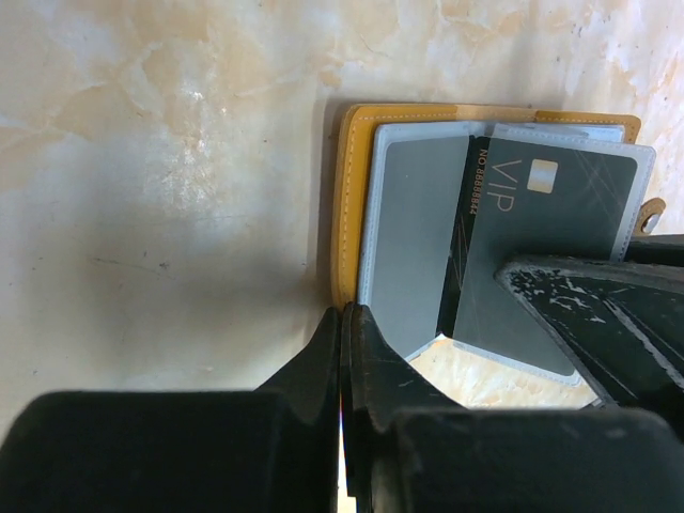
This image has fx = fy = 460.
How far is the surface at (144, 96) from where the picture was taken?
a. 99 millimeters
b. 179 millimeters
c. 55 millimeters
a

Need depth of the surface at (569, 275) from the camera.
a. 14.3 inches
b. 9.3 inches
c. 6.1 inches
c

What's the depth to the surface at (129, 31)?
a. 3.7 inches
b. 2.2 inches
a

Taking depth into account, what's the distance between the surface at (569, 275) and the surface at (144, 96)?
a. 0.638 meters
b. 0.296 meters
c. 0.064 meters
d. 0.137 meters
d

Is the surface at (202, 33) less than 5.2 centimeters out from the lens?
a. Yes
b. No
b

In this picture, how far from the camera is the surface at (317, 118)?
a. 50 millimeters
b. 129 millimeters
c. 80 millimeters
b

